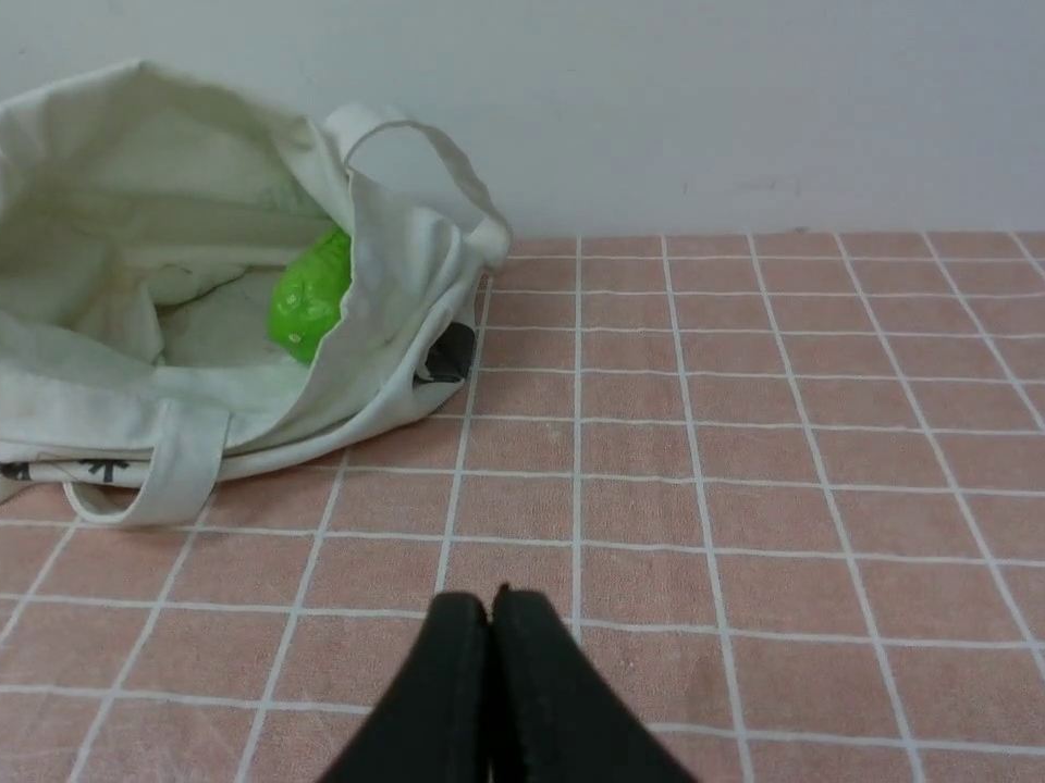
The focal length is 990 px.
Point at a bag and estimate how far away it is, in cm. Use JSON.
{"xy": [65, 404], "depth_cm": 37.3}
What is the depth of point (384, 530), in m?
0.382
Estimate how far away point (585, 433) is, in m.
0.433
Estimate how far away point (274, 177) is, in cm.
48.7
